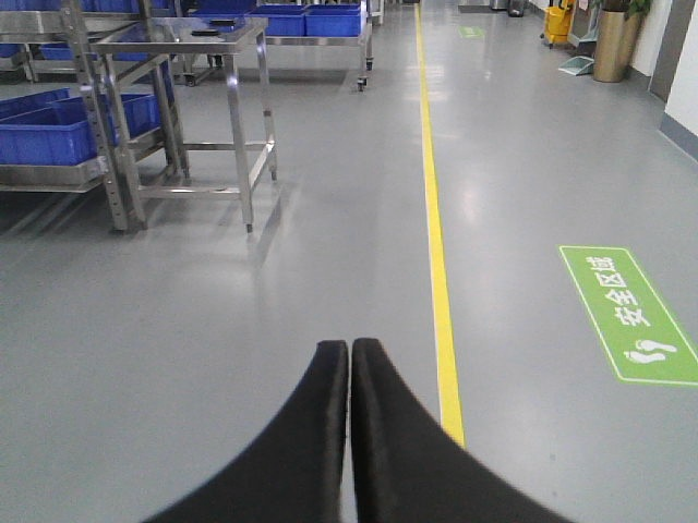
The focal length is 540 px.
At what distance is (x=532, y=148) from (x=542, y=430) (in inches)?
82.93

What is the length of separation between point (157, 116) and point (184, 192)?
0.658 m

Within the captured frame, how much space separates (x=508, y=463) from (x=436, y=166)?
1885 millimetres

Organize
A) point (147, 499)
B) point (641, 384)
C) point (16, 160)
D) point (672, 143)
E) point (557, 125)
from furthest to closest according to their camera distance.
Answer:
point (557, 125)
point (672, 143)
point (16, 160)
point (641, 384)
point (147, 499)

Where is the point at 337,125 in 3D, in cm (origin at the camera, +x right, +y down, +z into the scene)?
(-6.7, -77.1, 350.9)

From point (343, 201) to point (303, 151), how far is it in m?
0.694

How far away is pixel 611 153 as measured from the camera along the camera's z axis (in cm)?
307.1

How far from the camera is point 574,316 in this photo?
1786 millimetres

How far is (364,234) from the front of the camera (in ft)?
7.438

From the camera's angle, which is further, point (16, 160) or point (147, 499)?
point (16, 160)

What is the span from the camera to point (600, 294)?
1887mm

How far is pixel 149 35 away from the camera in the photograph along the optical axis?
2067 millimetres

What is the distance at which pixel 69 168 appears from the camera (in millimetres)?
2057

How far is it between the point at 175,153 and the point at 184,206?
383mm

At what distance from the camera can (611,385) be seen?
1.519 metres

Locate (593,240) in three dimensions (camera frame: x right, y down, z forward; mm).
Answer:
(1005, -15, 2215)

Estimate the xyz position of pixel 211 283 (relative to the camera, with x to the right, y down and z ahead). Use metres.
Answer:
(-0.497, 0.146, 1.960)

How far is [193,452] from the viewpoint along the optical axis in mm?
1328

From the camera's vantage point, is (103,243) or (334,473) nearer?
(334,473)

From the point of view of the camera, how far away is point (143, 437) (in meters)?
1.370

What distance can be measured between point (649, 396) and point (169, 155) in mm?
2316

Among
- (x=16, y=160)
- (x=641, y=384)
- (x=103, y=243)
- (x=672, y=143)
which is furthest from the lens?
(x=672, y=143)
